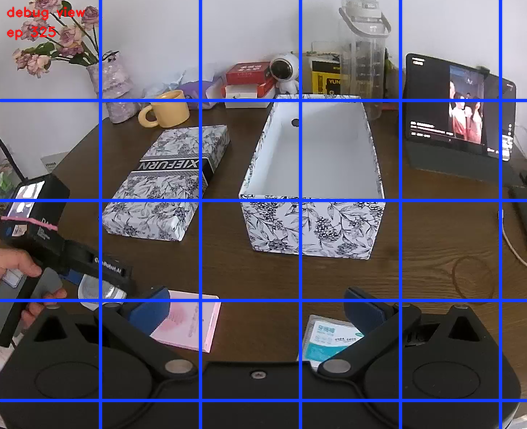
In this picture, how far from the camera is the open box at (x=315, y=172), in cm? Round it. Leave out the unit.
43
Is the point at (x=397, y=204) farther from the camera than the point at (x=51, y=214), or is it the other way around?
point at (x=397, y=204)
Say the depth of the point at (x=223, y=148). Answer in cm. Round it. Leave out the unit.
53
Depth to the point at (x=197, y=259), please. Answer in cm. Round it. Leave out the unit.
36
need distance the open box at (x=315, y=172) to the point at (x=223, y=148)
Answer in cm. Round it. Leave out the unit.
20
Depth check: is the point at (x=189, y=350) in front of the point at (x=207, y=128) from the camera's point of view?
Yes
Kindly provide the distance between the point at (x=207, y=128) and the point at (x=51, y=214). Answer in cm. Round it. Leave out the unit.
39
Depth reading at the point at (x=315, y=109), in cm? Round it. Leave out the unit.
46
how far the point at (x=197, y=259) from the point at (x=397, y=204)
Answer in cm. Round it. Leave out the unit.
31
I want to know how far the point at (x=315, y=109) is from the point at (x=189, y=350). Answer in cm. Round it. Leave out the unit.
44
